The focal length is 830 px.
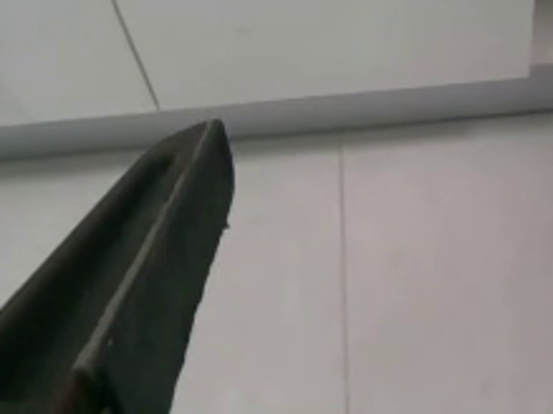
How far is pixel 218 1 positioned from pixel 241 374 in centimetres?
35.0

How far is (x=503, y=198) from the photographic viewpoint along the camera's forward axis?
888 mm

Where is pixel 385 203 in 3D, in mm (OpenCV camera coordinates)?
(120, -4, 913)

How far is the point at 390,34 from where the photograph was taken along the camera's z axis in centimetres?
80.9

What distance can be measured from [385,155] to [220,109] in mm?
188

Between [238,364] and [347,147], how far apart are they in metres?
0.28

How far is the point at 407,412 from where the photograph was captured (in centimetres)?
76.6

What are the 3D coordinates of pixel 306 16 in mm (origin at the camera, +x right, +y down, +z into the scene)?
(30, -181, 797)

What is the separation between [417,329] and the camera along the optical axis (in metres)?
0.81

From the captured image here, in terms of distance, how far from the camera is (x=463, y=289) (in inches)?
32.68

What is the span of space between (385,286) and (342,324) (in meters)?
0.06

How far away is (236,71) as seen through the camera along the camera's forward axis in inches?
33.81

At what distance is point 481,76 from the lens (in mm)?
850

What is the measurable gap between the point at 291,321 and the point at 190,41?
0.29 meters

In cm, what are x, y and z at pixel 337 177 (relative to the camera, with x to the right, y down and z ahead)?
(7.0, -3.3, 94.8)

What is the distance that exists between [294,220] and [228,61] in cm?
18.7

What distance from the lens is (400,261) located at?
86.6 cm

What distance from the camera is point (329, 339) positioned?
2.715 feet
